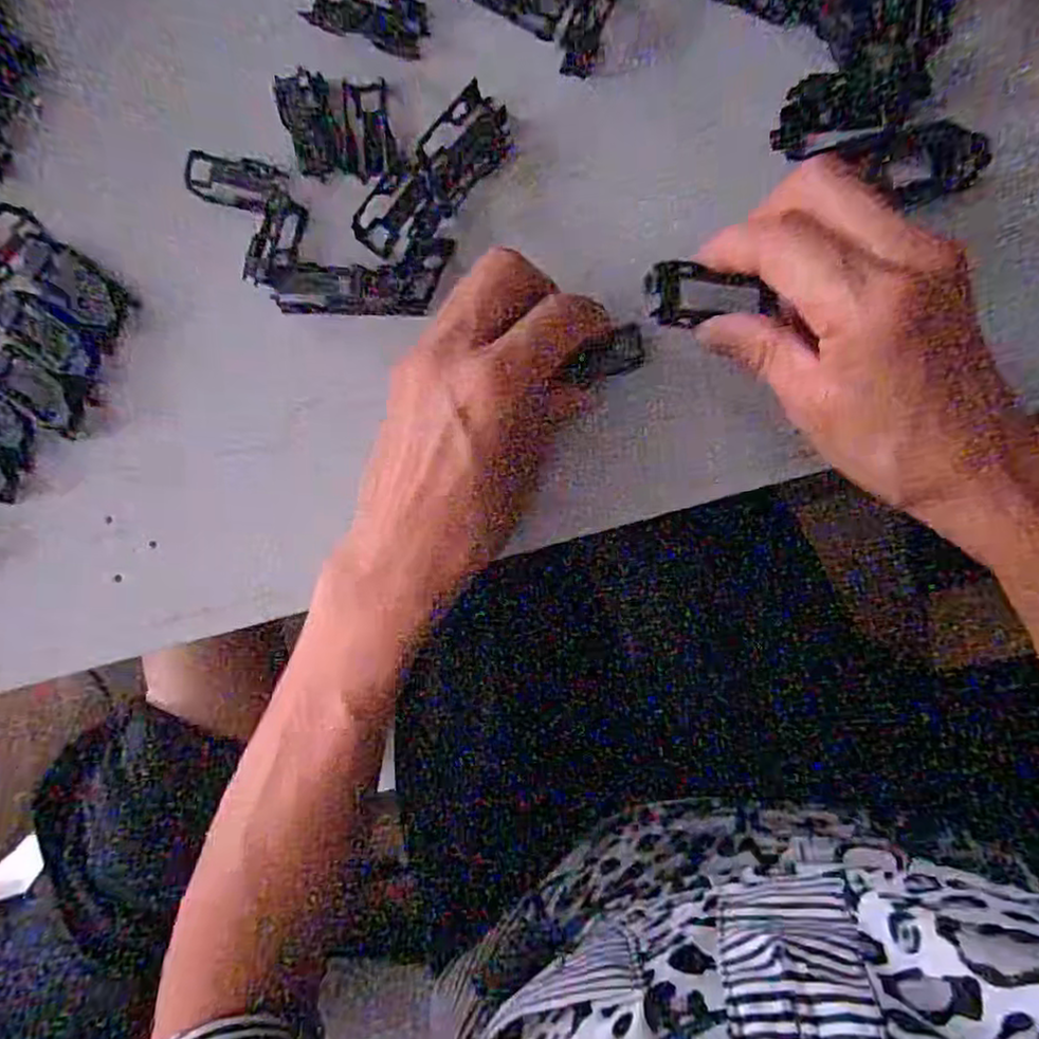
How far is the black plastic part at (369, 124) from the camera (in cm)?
30.3
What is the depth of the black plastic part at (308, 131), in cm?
30.3
